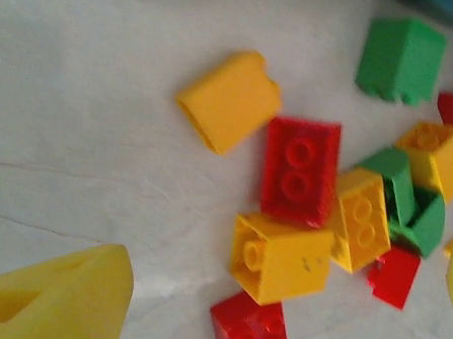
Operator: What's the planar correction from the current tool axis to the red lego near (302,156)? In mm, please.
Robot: Right: 7 millimeters, down: 29 millimeters
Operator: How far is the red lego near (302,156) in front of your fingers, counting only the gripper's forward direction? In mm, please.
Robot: 94 millimeters
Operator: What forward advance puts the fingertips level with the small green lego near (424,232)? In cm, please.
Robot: 11.4 centimeters
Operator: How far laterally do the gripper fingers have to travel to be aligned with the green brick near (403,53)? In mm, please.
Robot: Right: 61 millimeters
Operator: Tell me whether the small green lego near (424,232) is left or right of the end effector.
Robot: Right
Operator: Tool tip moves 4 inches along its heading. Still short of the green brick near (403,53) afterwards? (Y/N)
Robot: Y
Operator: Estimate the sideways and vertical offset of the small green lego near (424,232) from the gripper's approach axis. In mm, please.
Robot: Right: 82 millimeters, down: 95 millimeters
